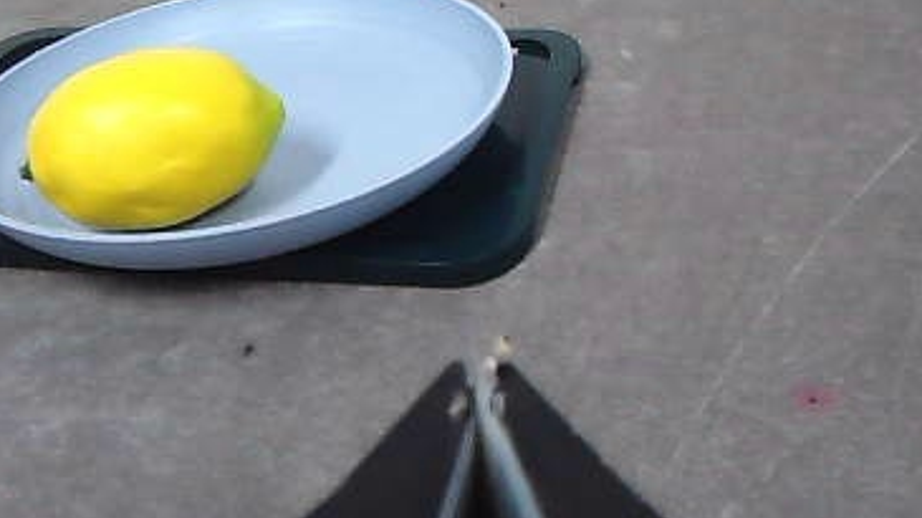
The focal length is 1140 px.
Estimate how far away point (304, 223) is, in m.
0.34
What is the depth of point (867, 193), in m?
0.37
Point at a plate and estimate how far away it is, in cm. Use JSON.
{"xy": [390, 72], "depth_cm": 45.0}
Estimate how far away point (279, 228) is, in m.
0.34
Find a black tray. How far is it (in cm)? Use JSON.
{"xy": [468, 231], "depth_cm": 36.6}
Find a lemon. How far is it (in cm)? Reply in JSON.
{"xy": [147, 137], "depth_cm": 34.5}
